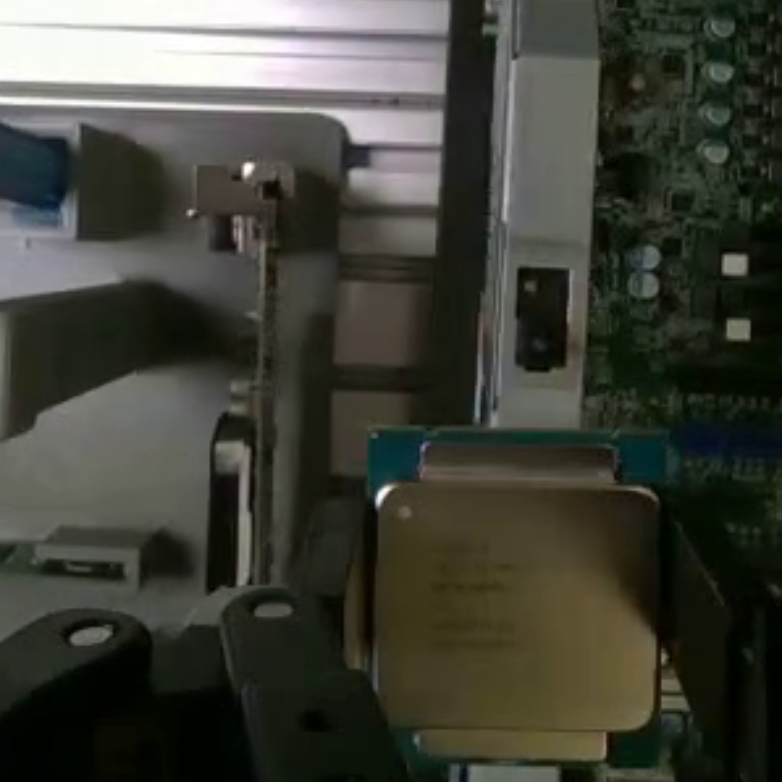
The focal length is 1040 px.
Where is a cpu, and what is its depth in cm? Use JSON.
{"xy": [518, 620], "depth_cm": 13.9}
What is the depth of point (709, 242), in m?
0.35
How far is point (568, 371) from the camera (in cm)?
19.7
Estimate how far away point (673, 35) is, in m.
0.35
